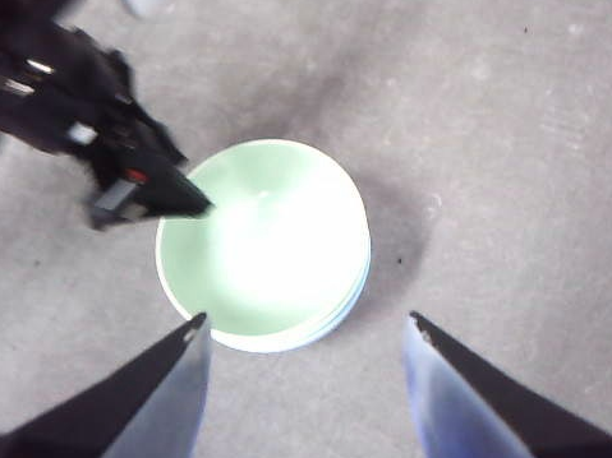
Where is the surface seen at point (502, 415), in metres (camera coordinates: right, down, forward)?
(0.029, 0.028, 0.086)

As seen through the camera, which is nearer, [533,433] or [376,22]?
[533,433]

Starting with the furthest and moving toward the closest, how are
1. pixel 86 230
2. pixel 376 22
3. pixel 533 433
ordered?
pixel 376 22, pixel 86 230, pixel 533 433

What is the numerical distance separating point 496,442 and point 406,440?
30.9cm

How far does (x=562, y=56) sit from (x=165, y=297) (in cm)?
37.4

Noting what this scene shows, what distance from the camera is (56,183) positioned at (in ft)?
1.70

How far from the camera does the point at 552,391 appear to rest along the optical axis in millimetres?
369

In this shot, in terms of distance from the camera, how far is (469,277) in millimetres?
407

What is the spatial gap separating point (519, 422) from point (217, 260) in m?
0.35

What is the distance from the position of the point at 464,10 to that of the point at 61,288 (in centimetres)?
41.9

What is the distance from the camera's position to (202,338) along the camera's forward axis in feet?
0.39

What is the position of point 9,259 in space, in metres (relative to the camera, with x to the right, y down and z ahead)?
(-0.250, 0.026, 0.491)

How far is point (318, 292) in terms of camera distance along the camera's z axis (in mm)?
411

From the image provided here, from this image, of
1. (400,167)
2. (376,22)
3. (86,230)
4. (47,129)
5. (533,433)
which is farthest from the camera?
(376,22)

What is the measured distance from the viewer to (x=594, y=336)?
37.7 cm

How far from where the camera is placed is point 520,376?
1.231ft

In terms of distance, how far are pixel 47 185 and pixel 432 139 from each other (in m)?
0.34

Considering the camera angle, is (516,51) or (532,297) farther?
(516,51)

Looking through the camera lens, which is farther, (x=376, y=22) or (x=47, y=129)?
(x=376, y=22)

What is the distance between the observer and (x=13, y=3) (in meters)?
0.27

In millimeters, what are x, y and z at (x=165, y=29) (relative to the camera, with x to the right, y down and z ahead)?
(-140, -199, 574)

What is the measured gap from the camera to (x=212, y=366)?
0.42 meters
